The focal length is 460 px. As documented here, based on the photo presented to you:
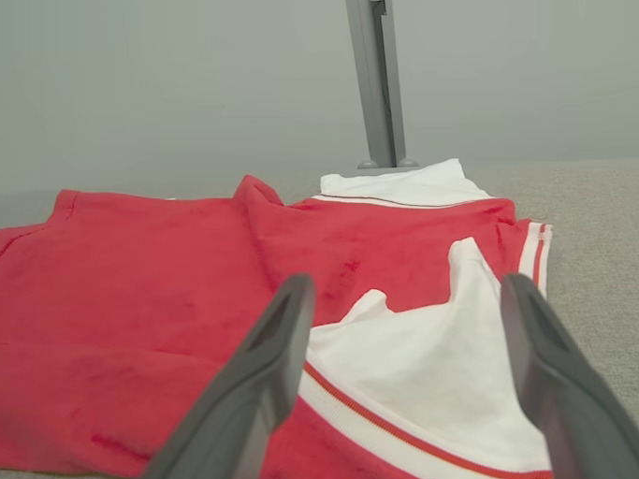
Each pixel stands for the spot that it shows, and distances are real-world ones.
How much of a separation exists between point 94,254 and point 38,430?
18.1cm

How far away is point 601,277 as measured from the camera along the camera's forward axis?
25.9 cm

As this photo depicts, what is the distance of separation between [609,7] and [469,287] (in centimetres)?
61.5

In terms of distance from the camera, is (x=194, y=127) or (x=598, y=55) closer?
(x=598, y=55)

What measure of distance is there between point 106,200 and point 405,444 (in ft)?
1.210

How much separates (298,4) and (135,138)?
406 mm

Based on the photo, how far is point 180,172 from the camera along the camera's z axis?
3.030 ft

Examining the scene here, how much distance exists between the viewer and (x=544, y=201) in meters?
0.352

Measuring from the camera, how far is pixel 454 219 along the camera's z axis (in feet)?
1.076

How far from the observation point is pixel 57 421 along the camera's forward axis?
22.8cm

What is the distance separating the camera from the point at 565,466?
2.53 inches

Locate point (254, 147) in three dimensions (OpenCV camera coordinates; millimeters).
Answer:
(-114, -166, 864)

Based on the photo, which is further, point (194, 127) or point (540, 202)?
point (194, 127)

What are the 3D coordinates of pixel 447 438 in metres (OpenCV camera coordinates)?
(0.051, 0.080, 0.179)

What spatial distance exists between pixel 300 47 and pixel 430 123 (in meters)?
0.238

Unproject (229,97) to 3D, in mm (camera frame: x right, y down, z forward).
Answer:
(-149, -241, 824)

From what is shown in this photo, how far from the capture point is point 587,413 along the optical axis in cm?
6.6

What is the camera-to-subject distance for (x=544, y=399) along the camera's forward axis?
75 mm

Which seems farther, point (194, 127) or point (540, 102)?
point (194, 127)

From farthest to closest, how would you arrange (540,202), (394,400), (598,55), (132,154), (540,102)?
(132,154), (540,102), (598,55), (540,202), (394,400)

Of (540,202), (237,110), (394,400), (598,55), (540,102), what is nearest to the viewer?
(394,400)

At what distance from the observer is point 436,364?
0.615ft

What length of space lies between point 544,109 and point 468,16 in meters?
0.185
